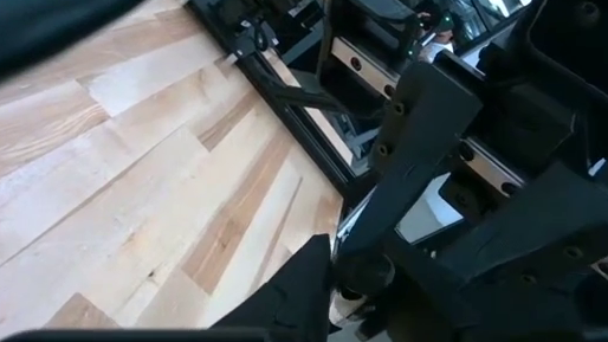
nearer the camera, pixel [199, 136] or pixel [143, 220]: Pixel [143, 220].
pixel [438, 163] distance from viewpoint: 12.3cm.
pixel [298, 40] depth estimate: 180.9cm.
